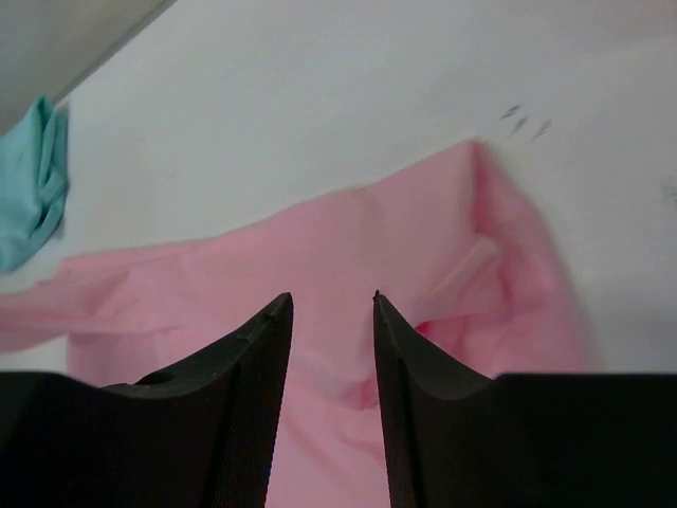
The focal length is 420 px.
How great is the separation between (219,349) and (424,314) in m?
0.186

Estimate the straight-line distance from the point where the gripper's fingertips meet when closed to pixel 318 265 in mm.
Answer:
168

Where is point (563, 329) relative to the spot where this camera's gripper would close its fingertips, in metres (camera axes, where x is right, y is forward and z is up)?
(0.122, 0.073, -0.023)

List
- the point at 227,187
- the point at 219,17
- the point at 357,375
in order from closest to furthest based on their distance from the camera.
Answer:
the point at 357,375 → the point at 227,187 → the point at 219,17

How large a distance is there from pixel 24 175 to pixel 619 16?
68.7 cm

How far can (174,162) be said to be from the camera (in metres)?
0.437

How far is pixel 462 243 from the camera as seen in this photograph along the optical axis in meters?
0.257

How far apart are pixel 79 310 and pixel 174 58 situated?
30.0 centimetres

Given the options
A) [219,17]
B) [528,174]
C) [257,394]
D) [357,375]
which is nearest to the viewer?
[257,394]

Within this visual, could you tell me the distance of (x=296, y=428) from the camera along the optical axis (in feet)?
1.014

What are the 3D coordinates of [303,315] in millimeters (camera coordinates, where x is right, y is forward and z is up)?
(-34, 318, -50)

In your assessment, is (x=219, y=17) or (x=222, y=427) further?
(x=219, y=17)

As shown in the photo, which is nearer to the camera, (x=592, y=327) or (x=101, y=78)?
(x=592, y=327)

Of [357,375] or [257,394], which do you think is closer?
[257,394]

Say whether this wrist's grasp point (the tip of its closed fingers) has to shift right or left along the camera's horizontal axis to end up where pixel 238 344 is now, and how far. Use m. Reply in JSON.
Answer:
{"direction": "left", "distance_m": 0.020}

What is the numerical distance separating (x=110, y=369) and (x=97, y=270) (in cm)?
11.6

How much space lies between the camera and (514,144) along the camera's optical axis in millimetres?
248

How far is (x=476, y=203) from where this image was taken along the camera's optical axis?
25.6cm

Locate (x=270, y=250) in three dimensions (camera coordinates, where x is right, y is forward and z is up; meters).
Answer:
(-0.064, 0.344, 0.001)

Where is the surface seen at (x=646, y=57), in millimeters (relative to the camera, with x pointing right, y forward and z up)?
(158, 216, 102)

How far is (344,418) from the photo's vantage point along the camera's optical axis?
28.9 centimetres

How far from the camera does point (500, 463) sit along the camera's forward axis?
3.7cm

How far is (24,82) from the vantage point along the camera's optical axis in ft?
2.020

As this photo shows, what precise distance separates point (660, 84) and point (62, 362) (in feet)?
2.108

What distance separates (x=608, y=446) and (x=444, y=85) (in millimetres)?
281

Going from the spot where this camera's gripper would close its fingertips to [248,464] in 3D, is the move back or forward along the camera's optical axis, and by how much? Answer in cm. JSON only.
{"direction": "back", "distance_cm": 6.0}

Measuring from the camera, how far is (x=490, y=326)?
0.243m
